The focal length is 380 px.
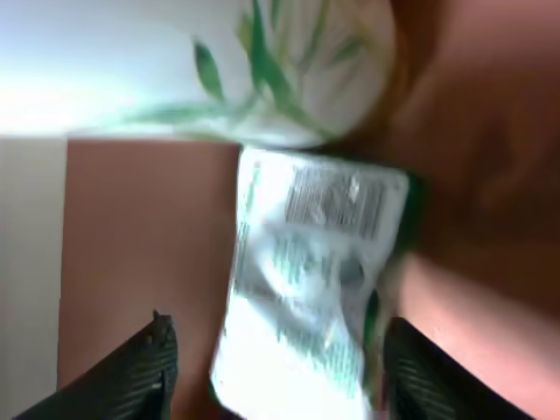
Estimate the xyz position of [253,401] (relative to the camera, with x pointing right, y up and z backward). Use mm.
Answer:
(-9, -64, -125)

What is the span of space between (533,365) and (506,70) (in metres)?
0.081

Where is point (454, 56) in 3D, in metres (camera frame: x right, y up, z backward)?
(0.050, 0.044, -0.107)

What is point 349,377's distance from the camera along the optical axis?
0.365 ft

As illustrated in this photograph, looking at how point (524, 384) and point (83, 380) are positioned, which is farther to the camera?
point (524, 384)

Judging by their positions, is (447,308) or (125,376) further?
(447,308)

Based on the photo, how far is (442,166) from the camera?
0.363ft

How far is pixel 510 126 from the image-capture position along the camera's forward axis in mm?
101

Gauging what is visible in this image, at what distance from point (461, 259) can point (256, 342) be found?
0.222 ft

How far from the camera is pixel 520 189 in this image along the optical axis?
0.102 meters

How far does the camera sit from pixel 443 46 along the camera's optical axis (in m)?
0.108

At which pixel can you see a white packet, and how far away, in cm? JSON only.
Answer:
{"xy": [308, 268], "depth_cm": 11.1}

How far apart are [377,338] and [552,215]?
5.8cm

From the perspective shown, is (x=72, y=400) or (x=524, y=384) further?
(x=524, y=384)

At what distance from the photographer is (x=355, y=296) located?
0.108 metres

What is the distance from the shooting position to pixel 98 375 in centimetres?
6.8

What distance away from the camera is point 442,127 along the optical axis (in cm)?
11.0

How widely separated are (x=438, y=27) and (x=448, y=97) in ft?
0.067
